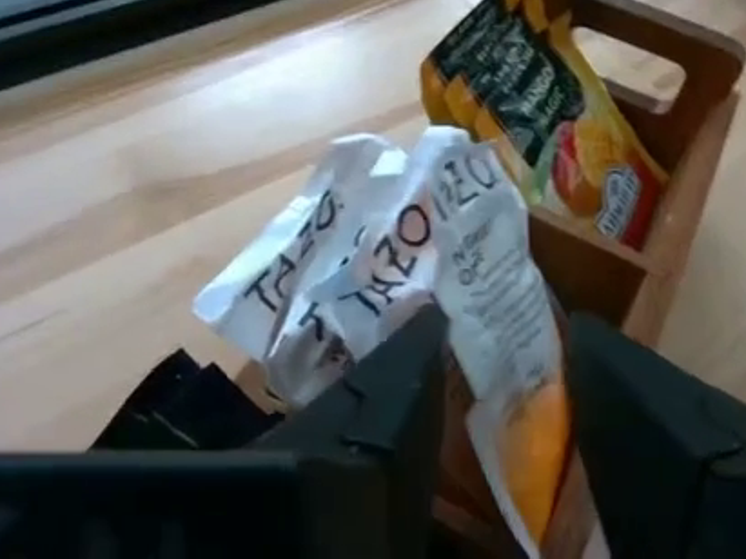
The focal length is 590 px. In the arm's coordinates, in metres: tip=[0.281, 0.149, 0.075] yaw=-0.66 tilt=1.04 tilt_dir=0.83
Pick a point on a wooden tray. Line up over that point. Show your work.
Wooden tray: at (641, 124)
Going straight down, the gripper lands at: (507, 366)
Offset right in the picture ≈ 0.059 m
Offset up in the picture ≈ 0.112 m
Picture right, in the arm's axes = (cos(yaw), sin(yaw)) = (cos(-0.66), sin(-0.66)) = (0.790, -0.613)
Picture up, in the arm's axes = (-sin(yaw), cos(yaw)) = (0.613, 0.790)
Move = offset right × picture right + offset up × picture up = 0.059 × (0.790, -0.613) + 0.112 × (0.613, 0.790) = (0.115, 0.052) m
New position = tip + move = (0.281, 0.149) + (0.115, 0.052) = (0.396, 0.201) m
Length of the move = √(0.115² + 0.052²) = 0.126 m
Lined up before the move (within 0.02 m)? 0.126 ≥ 0.02, so no
